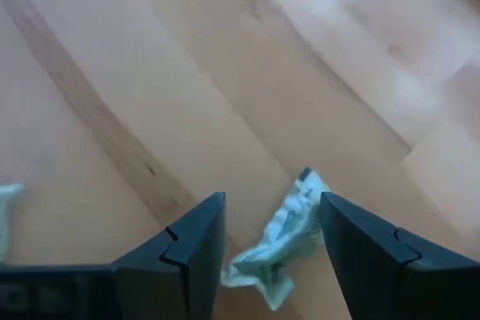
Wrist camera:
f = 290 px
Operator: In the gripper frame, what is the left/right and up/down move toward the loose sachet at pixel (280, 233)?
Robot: 0.1 cm left and 0.4 cm down
